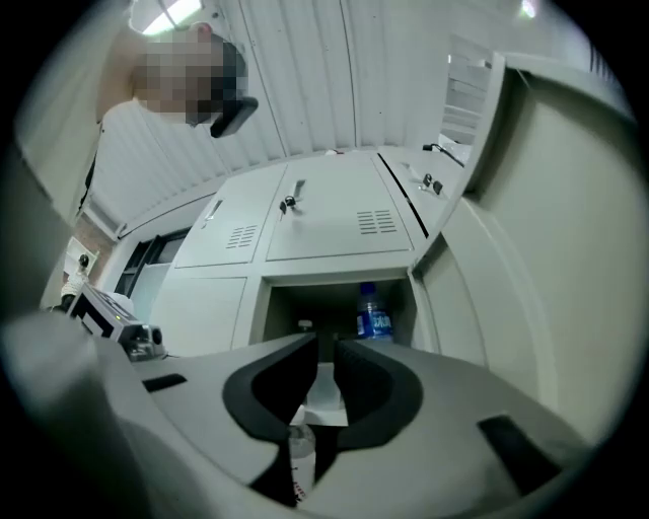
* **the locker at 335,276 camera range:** 9.4 inches.
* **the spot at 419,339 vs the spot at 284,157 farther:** The spot at 284,157.
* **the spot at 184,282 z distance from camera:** 10.7 inches.
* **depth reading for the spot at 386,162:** 15.4 inches.
